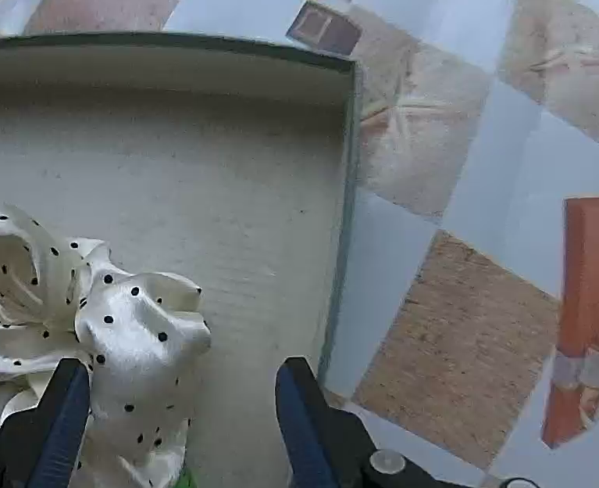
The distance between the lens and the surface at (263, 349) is 6.2in.
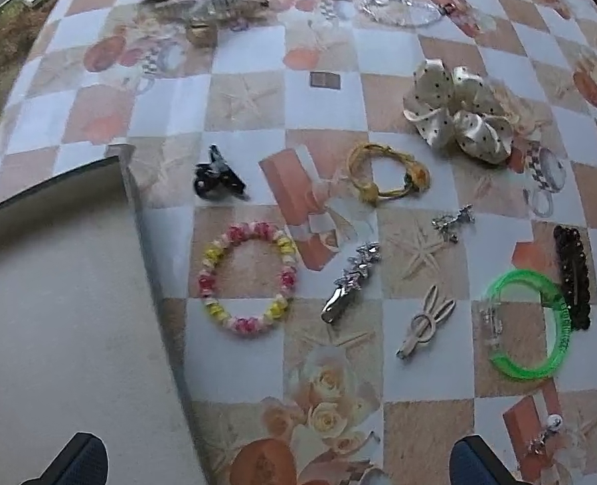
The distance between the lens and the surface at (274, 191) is 11.4in.
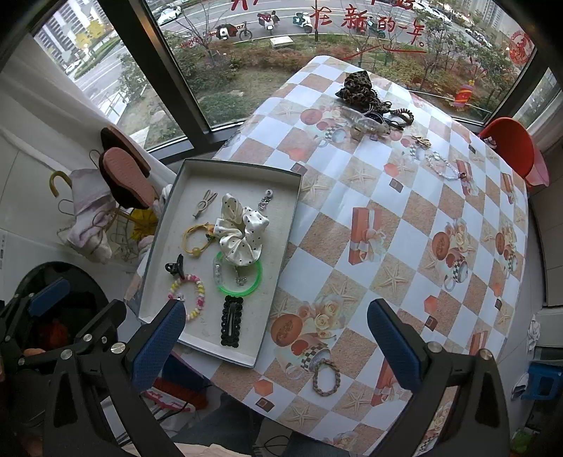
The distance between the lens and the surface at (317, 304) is 12.0in.
